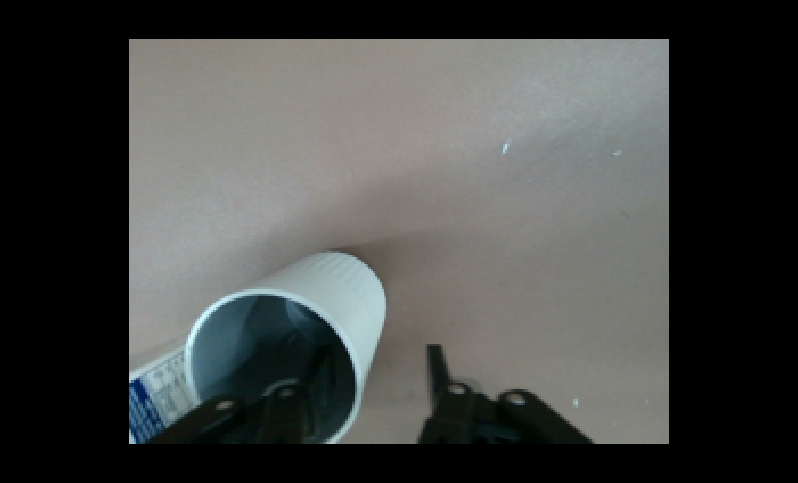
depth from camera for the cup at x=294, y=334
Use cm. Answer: 21.9 cm.
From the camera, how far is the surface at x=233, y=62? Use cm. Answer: 21.2 cm.
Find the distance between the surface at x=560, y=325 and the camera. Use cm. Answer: 21.8 cm.
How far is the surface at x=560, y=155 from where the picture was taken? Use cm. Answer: 20.1 cm.
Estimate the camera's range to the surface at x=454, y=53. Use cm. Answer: 19.8 cm.
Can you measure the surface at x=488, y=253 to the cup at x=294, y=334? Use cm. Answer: 14.1 cm.
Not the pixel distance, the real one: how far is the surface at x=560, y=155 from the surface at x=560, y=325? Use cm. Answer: 11.1 cm.
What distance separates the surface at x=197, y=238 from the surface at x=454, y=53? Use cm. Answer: 21.7 cm.
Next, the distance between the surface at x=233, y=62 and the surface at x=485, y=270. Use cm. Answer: 21.6 cm.
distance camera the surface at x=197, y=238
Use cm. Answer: 23.8 cm.
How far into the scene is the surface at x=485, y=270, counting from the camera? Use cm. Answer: 21.8 cm.
